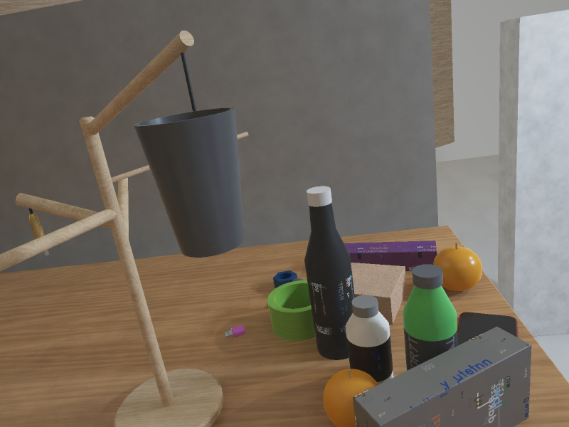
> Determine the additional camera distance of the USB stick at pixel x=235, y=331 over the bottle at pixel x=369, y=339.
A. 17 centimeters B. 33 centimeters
A. 17 centimeters
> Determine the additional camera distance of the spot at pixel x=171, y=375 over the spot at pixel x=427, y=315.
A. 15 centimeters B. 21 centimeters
A. 15 centimeters
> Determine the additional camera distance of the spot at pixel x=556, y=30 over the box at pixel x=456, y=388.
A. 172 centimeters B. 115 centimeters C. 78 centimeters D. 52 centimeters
B. 115 centimeters
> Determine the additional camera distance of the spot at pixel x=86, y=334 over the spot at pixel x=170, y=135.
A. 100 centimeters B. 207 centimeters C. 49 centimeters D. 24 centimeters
C. 49 centimeters
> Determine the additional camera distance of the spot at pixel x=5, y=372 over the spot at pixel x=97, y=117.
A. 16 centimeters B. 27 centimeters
B. 27 centimeters
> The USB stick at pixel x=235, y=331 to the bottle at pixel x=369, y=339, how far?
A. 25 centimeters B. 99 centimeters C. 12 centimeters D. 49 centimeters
A. 25 centimeters
